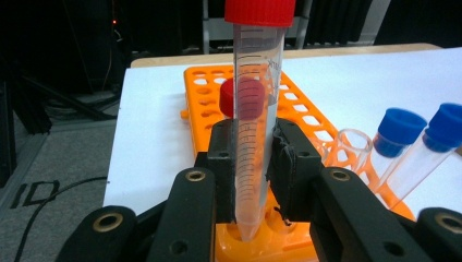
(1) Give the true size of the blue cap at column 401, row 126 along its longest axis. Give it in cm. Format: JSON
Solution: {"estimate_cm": 2}
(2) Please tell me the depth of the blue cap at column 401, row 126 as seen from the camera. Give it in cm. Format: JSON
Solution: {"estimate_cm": 10}
